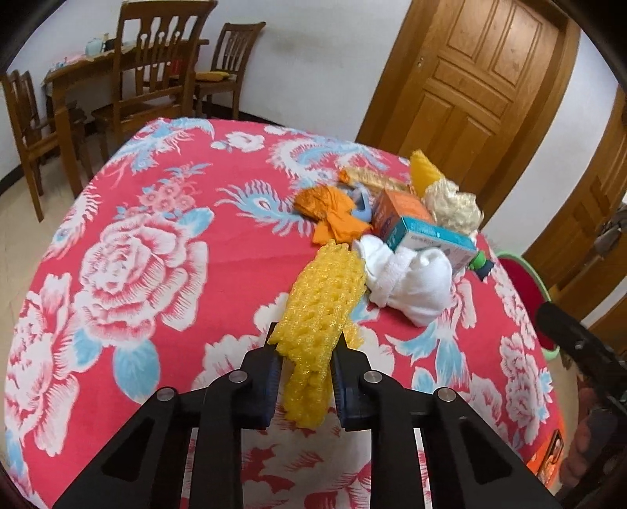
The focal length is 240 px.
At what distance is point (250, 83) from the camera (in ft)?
4.619

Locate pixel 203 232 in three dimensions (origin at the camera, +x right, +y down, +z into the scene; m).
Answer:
(-0.084, -0.028, 0.179)

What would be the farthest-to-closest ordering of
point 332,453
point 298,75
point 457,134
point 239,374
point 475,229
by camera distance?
point 298,75 → point 457,134 → point 475,229 → point 332,453 → point 239,374

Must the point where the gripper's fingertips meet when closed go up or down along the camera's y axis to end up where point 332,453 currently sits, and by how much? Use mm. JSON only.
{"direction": "down", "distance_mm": 68}

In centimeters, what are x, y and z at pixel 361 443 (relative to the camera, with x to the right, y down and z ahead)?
(3.1, 10.3, 11.2)

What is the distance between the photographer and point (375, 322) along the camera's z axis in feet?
0.555

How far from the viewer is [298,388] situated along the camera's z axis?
94 mm

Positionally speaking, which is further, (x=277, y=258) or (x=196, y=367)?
(x=277, y=258)

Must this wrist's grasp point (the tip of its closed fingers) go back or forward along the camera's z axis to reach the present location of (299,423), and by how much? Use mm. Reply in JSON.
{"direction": "back", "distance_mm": 37}

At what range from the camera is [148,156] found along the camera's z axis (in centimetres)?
23.2

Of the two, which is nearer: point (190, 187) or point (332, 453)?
point (332, 453)

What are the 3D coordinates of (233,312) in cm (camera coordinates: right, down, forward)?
(-4.7, 2.8, 14.6)

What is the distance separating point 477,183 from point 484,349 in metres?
1.570

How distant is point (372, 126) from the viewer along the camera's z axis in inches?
48.99

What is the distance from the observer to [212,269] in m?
0.161

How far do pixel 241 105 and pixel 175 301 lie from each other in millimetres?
2004

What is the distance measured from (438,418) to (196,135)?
39.1 centimetres

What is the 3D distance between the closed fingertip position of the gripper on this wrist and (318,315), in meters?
0.027

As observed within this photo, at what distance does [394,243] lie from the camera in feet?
0.611

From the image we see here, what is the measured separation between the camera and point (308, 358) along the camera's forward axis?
0.308 feet

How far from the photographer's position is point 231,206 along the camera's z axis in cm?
20.8

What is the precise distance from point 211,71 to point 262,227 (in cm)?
200.7

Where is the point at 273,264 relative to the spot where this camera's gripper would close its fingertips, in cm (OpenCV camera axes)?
(-2.6, -3.7, 4.8)

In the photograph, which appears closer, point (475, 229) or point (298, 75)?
point (475, 229)

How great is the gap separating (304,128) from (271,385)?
173.9cm

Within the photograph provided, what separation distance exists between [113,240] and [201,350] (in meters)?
0.121

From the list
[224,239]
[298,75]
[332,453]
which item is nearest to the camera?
[332,453]
